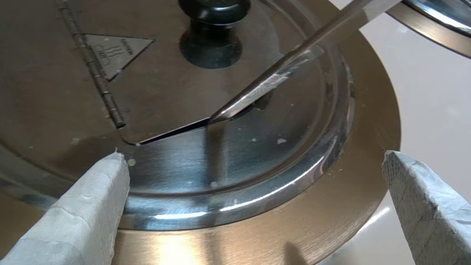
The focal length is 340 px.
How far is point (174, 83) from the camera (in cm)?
18.8
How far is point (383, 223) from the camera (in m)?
0.17
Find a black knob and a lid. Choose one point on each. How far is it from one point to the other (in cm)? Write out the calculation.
Black knob: at (219, 8), depth ≈ 18.6 cm
Lid: at (68, 73), depth ≈ 17.8 cm
Offset in the image plane ≈ 8.8 cm
Depth offset = 18.6 - 17.8 = 0.8 cm
Total distance = √(offset in the image plane² + depth offset²) = √(8.8² + 0.8²) = 8.8 cm
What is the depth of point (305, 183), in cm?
17.0
